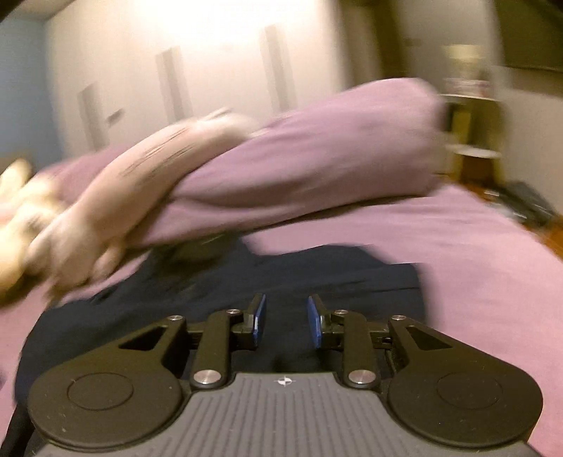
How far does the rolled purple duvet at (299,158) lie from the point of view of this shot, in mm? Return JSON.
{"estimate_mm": 453}
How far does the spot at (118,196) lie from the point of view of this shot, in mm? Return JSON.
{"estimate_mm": 443}
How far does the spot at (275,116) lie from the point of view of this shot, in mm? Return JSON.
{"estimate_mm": 1821}
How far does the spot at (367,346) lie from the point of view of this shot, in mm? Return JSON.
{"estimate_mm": 70}
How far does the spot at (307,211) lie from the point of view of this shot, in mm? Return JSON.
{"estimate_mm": 476}
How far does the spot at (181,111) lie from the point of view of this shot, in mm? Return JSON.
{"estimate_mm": 1726}
